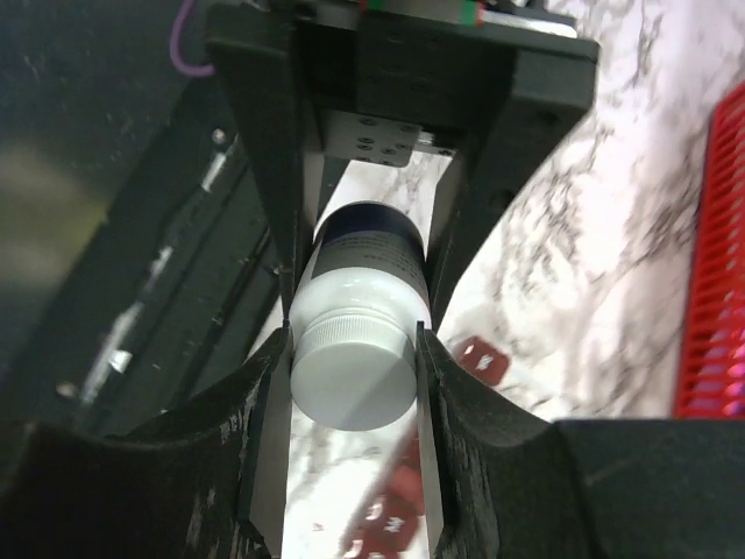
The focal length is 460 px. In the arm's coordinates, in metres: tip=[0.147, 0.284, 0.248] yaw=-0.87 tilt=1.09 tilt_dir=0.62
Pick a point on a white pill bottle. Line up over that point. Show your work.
White pill bottle: pixel (361, 302)
Where the gripper would land: (357, 342)
Gap right in the image ~ 0.000 m
Gap up in the image ~ 0.011 m
Image right, in the arm's axes = (cos(yaw), sin(yaw)) = (cos(-0.87), sin(-0.87)) = (0.645, -0.764)
Image up, in the arm's axes = (-sin(yaw), cos(yaw)) = (0.764, 0.645)
Move = gap right * image right + gap up * image up = 0.000 * (0.645, -0.764) + 0.011 * (0.764, 0.645) = (0.008, 0.007) m
Target = tip + move = (0.147, 0.284) + (0.008, 0.007) = (0.155, 0.291) m
Length of the move = sqrt(0.008**2 + 0.007**2) = 0.011 m
Lined up before the move (within 0.02 m)? 0.011 < 0.02, so yes
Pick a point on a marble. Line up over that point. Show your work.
Marble: pixel (575, 285)
Where the gripper would land: (357, 342)
Gap right in the image ~ 0.228 m
Gap up in the image ~ 0.070 m
Image right, in the arm's axes = (cos(yaw), sin(yaw)) = (cos(-0.87), sin(-0.87)) = (0.645, -0.764)
Image up, in the arm's axes = (-sin(yaw), cos(yaw)) = (0.764, 0.645)
Move = gap right * image right + gap up * image up = 0.228 * (0.645, -0.764) + 0.070 * (0.764, 0.645) = (0.201, -0.129) m
Target = tip + move = (0.147, 0.284) + (0.201, -0.129) = (0.348, 0.155) m
Length of the move = sqrt(0.201**2 + (-0.129)**2) = 0.239 m
Lined up before the move (within 0.02 m)? 0.239 >= 0.02, so no
